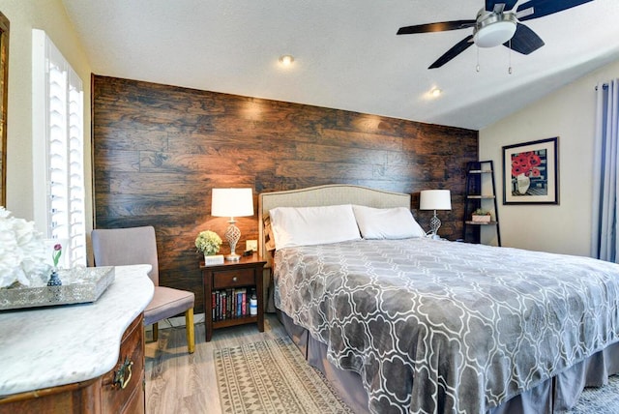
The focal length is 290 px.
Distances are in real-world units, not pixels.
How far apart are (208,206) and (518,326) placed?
274 cm

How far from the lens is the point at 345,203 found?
3734 millimetres

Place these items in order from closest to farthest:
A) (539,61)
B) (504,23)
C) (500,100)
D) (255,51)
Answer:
1. (504,23)
2. (255,51)
3. (539,61)
4. (500,100)

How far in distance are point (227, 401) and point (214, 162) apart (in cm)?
219

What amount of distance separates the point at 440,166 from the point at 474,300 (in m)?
3.67

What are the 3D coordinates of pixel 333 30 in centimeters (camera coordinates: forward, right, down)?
(243, 20, -149)

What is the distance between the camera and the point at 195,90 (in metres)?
3.02

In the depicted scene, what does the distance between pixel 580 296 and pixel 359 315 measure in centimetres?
127

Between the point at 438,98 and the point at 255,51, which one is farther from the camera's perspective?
the point at 438,98

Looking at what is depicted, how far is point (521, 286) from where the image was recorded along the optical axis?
153 centimetres

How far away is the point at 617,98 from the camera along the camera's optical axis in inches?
130

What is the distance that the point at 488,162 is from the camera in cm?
470

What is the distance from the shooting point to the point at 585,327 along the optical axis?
163cm

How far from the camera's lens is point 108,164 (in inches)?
106

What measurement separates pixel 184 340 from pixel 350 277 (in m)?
1.78

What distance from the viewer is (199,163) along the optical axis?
119 inches

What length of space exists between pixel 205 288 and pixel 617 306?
2.97 meters

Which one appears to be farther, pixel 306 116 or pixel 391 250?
pixel 306 116

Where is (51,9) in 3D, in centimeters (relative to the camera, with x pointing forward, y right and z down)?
(166, -149, -114)

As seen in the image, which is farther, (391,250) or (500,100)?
(500,100)

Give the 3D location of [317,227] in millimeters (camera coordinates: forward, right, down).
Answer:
(3049, 87, 220)

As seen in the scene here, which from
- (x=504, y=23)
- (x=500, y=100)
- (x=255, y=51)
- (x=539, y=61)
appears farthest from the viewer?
(x=500, y=100)

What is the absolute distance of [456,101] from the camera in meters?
3.93
